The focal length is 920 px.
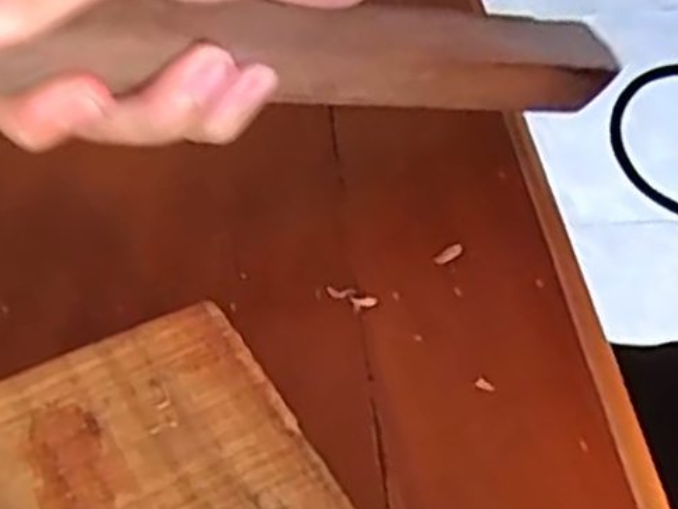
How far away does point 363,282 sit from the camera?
0.300 meters

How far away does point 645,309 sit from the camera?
4.075 ft

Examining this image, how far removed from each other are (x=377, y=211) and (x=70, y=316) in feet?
0.358

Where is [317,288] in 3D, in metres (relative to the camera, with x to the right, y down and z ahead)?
(-0.008, 0.011, 0.297)

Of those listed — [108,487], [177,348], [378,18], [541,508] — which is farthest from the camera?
[378,18]

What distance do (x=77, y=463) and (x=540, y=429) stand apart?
0.132 m

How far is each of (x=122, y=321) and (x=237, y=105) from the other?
80 mm

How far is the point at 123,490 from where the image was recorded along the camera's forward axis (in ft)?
0.663

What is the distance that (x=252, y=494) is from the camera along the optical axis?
0.205 meters

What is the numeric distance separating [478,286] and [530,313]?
0.70 inches

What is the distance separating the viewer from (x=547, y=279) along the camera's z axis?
308 millimetres

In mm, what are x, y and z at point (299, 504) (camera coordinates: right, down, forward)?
(-9, 54, 205)

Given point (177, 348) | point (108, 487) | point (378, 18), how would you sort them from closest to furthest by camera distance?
point (108, 487)
point (177, 348)
point (378, 18)

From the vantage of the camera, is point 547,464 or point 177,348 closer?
point 177,348

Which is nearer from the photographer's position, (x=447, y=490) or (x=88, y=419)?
(x=88, y=419)

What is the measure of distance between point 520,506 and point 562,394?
0.038m

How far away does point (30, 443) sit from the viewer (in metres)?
0.208

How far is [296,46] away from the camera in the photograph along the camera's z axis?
0.860ft

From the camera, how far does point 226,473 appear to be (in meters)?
0.208

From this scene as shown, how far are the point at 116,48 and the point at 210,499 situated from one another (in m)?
0.116

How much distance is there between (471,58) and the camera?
0.965 ft

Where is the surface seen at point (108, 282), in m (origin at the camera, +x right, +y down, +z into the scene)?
(-0.075, 0.009, 0.291)

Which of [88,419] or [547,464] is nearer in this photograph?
[88,419]
